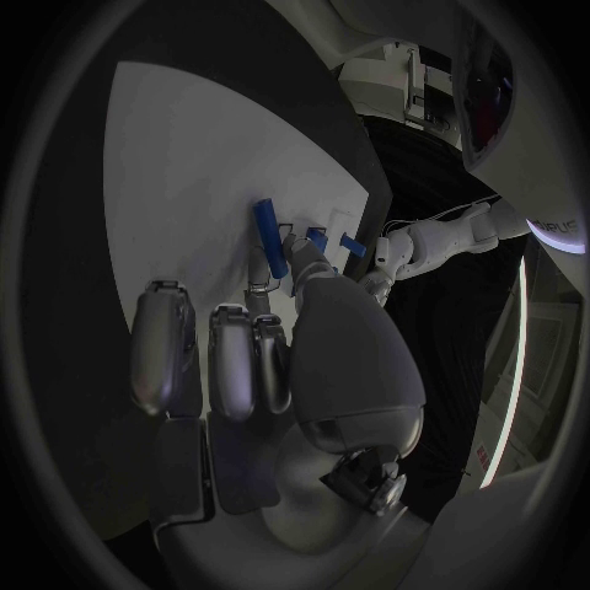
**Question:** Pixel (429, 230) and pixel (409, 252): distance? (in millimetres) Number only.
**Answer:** 93

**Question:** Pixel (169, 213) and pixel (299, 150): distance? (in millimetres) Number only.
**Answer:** 116

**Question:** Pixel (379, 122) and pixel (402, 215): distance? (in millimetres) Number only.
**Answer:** 604

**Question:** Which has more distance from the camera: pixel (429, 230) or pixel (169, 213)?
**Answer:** pixel (429, 230)

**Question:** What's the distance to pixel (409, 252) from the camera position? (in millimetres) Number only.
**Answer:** 364

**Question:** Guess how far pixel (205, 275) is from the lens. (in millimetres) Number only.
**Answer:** 113

